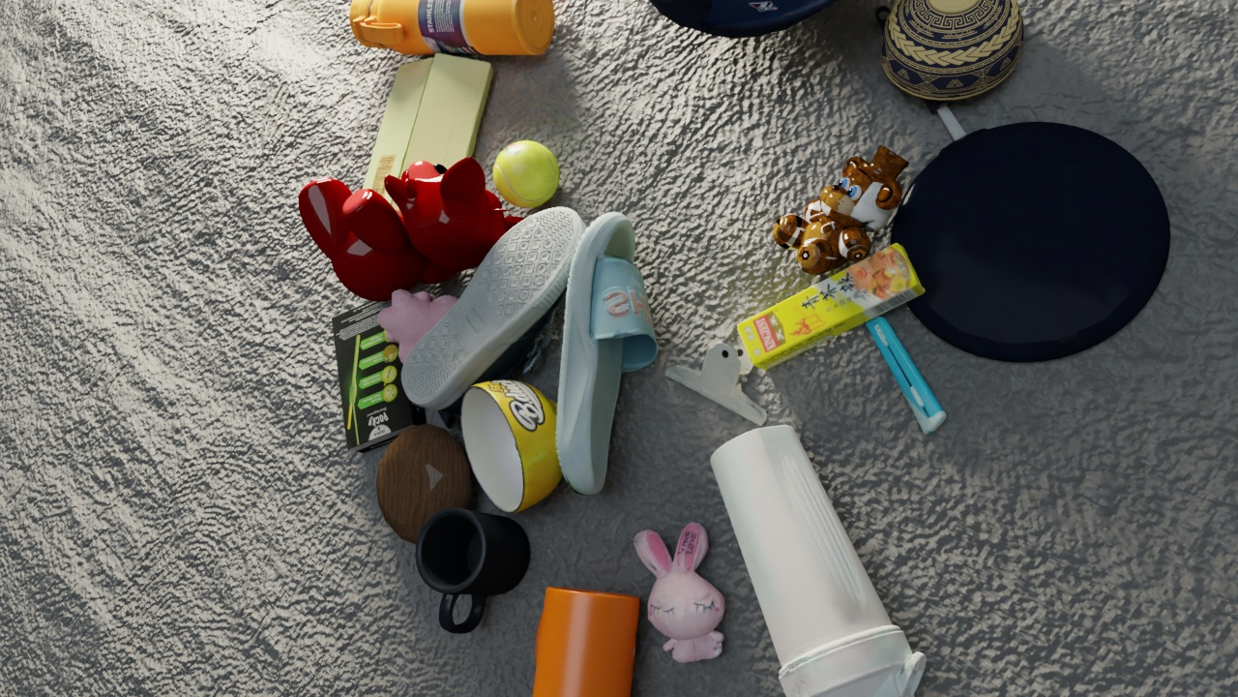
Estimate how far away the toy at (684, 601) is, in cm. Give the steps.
Opposite edges: (687, 524), (712, 659)
Real span ≈ 11.1 cm
Apparent span = sqrt((712 - 687)^2 + (659 - 524)^2) = 137 px
Focal length ≈ 890 px
Depth = focal length * real span / apparent span = 890 * 11.1 / 137 = 72.1 cm
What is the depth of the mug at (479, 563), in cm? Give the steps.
Opposite edges: (463, 508), (463, 633)
Real span ≈ 11.0 cm
Apparent span = 633 - 508 = 125 px
Depth = focal length * real span / apparent span = 890 * 11.0 / 125 = 78.3 cm
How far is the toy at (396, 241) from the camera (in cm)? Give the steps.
Opposite edges: (323, 253), (519, 217)
Real span ≈ 19.1 cm
Apparent span = sqrt((519 - 323)^2 + (253 - 217)^2) = 199 px
Depth = focal length * real span / apparent span = 890 * 19.1 / 199 = 85.4 cm
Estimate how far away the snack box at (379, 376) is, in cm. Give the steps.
Opposite edges: (345, 311), (389, 441)
Real span ≈ 14.1 cm
Apparent span = sqrt((389 - 345)^2 + (441 - 311)^2) = 137 px
Depth = focal length * real span / apparent span = 890 * 14.1 / 137 = 91.6 cm
